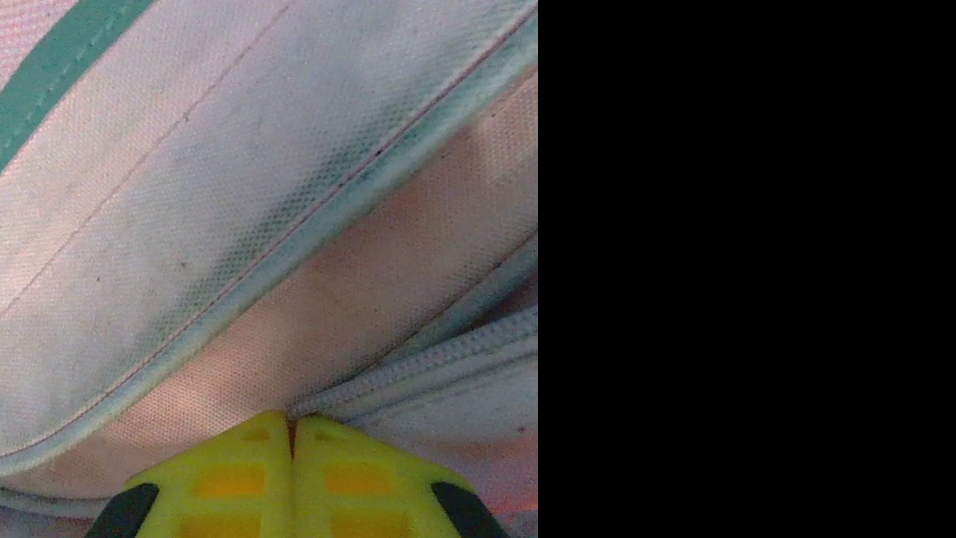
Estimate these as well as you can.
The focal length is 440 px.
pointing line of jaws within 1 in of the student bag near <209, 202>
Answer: No.
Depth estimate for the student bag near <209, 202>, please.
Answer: Roughly 3.1 in.
